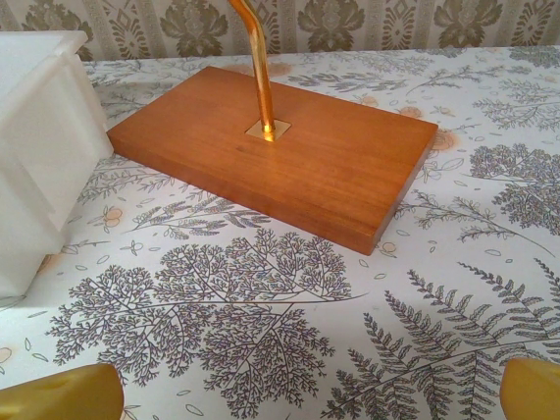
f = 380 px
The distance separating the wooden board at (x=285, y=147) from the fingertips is 192 millimetres.
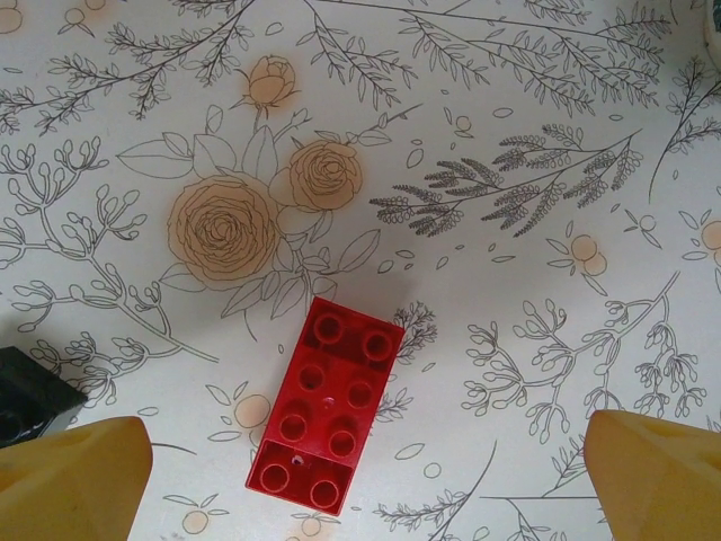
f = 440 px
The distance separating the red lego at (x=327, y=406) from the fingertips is 48 millimetres.
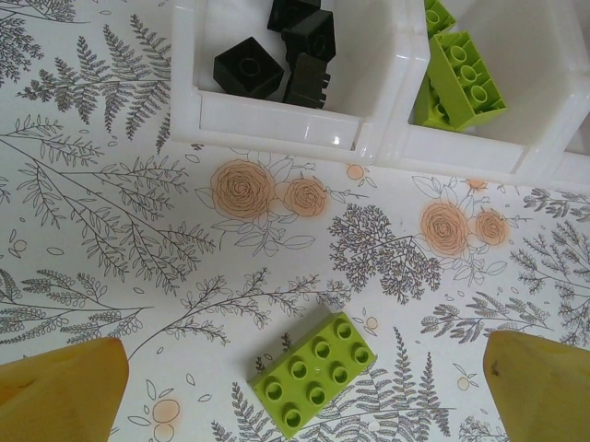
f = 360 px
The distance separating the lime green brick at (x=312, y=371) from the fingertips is 104 millimetres.
